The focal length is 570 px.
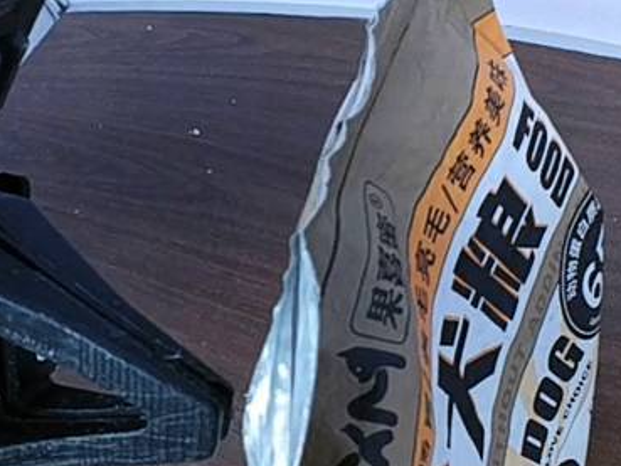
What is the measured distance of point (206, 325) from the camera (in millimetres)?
433

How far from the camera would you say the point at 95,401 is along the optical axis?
0.13 meters

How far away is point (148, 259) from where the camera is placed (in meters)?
0.48

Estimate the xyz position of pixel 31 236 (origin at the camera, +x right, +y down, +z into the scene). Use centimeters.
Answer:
(-6.7, 0.1, 12.7)

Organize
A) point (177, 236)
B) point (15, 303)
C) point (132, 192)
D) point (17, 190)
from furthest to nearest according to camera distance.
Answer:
point (132, 192) > point (177, 236) > point (17, 190) > point (15, 303)

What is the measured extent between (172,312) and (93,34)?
0.45m

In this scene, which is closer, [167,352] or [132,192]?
[167,352]

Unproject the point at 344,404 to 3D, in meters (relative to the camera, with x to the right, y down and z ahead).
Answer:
(0.007, 0.032, 0.104)

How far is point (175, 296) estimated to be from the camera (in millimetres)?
454

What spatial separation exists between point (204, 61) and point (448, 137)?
50.1cm

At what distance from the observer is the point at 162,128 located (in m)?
0.56

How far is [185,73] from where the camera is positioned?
1.948 ft

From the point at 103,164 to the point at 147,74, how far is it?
0.12 m

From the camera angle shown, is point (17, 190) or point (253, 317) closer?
point (17, 190)

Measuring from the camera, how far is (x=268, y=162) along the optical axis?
0.50 m

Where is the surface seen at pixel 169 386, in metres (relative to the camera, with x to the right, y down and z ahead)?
(-0.028, 0.031, 0.111)

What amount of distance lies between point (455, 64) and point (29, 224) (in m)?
0.12

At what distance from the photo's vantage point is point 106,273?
48.3cm

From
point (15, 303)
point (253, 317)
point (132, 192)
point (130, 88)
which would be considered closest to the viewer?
point (15, 303)

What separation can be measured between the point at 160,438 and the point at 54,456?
28 millimetres

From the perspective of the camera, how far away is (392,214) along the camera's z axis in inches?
4.98

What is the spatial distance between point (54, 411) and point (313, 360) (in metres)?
0.07

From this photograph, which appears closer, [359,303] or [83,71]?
[359,303]
